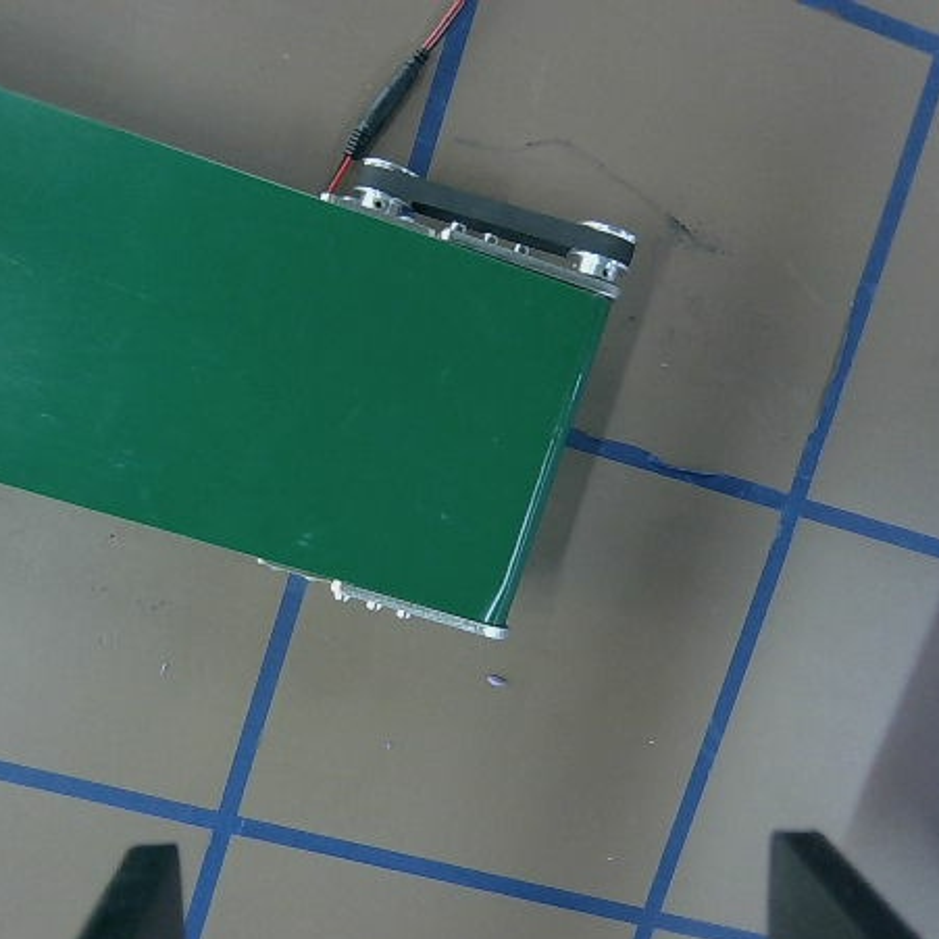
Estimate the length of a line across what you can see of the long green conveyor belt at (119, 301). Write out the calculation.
True size ~ 14.6 cm
Opposite edges: (55, 497), (169, 149)
Size in the image = sqrt((169 - 55)**2 + (497 - 149)**2) = 366 px
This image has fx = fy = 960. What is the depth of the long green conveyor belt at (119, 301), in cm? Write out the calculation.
Distance = focal length * true size / size in the image = 960 * 14.6 / 366 = 38.3 cm
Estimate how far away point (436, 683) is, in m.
0.496
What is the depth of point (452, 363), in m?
0.403
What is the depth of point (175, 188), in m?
0.383
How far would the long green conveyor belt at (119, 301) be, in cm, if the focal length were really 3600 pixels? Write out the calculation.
Distance = focal length * true size / size in the image = 3600 * 14.6 / 366 = 143.6 cm
